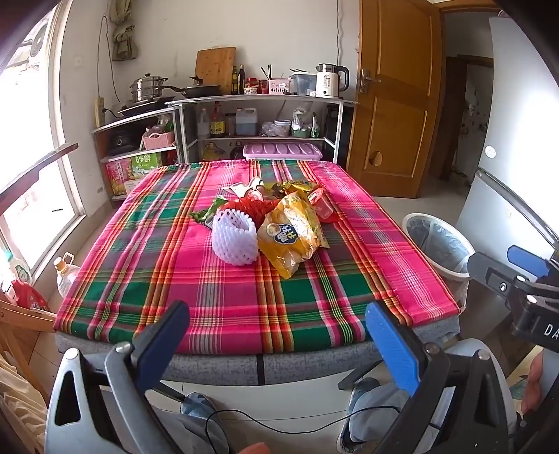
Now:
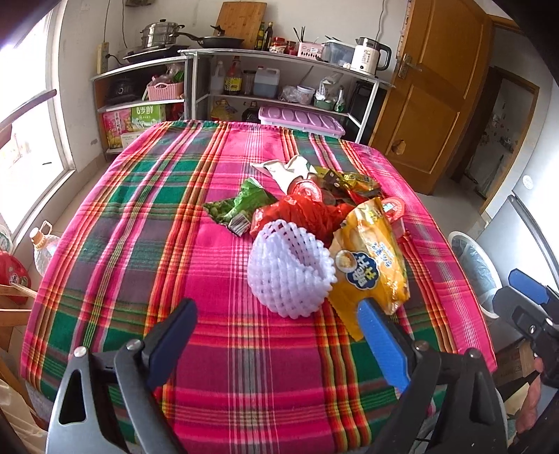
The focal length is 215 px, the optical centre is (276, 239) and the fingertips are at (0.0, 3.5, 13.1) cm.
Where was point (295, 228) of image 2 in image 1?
[234, 211]
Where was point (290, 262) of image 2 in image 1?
[229, 227]
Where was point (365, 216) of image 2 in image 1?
[288, 202]
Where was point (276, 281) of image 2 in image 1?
[222, 239]
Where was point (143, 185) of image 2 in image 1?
[151, 209]
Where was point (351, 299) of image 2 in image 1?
[279, 252]
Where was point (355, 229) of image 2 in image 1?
[282, 211]
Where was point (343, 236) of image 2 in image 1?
[272, 216]
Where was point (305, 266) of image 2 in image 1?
[239, 229]
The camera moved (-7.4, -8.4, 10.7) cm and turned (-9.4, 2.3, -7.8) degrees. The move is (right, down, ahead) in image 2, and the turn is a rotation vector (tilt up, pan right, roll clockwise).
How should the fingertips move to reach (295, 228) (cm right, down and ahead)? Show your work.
Same point in image 1: (234, 211)
Lens distortion: small
Without the rotation = (234, 211) rotated by (9.4, -2.3, 7.8) degrees = (230, 167)
Parallax in x = 230 - 295 = -65 px
Pixels from centre = 230 - 276 = -46 px
Depth = (focal length * move right - pixels from centre * move ahead) / parallax = (215 * (-7.4) - (-46) * 10.7) / (-65) = (-1591 - (-492.2)) / (-65) = -1098.8 / (-65) = 16.9 cm
Right of the camera = (x - centre x) * depth / focal length = (295 - 276) * 16.9 / 215 = 1.5 cm
Down from the camera = (y - centre y) * depth / focal length = (228 - 239) * 16.9 / 215 = -0.9 cm
From the fingertips = (right, down, depth) - fingertips = (1.5, -0.9, 16.9) - (0.0, 3.5, 13.1) = (1.5, -4.4, 3.8) cm
Would the fingertips close on that exact spot? no
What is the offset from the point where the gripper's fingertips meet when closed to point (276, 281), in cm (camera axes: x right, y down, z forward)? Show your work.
Same point in image 1: (222, 239)
Lens distortion: small
Without the rotation = (222, 239) rotated by (9.4, -2.3, 7.8) degrees = (215, 195)
Parallax in y = 195 - 281 = -86 px
Pixels from centre = 195 - 239 = -44 px
Depth = (focal length * move down - pixels from centre * move ahead) / parallax = (215 * (-8.4) - (-44) * 10.7) / (-86) = (-1806 - (-470.8)) / (-86) = -1335.2 / (-86) = 15.5 cm
Right of the camera = (x - centre x) * depth / focal length = (276 - 276) * 15.5 / 215 = 0.0 cm
Down from the camera = (y - centre y) * depth / focal length = (281 - 239) * 15.5 / 215 = 3.0 cm
From the fingertips = (right, down, depth) - fingertips = (0.0, 3.0, 15.5) - (0.0, 3.5, 13.1) = (0.0, -0.5, 2.4) cm
Would the fingertips close on that exact spot? no
